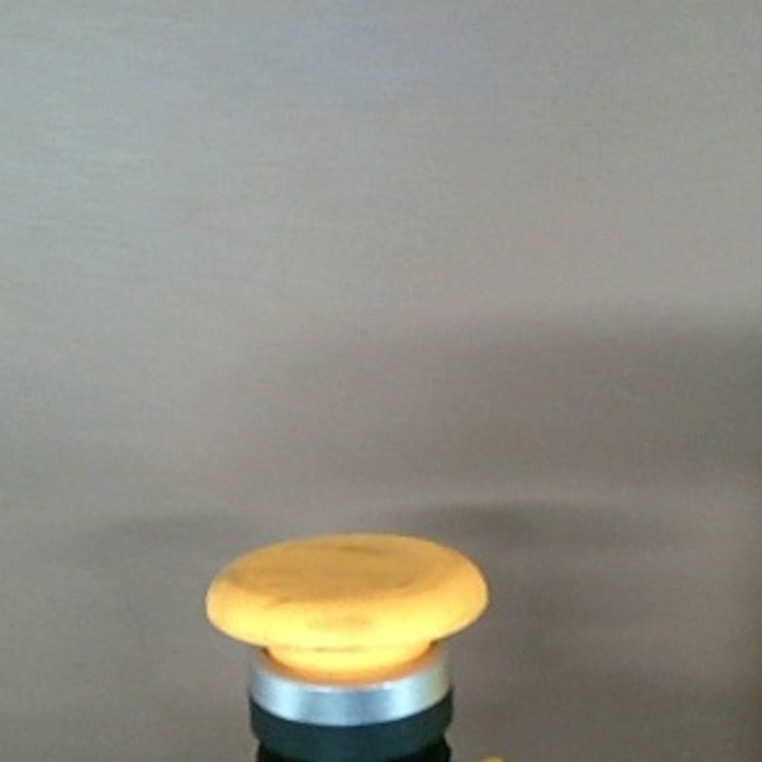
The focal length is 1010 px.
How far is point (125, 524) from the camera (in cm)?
21.3
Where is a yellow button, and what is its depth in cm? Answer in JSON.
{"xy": [340, 605], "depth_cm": 13.6}
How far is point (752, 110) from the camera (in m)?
0.188
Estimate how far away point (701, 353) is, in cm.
20.0
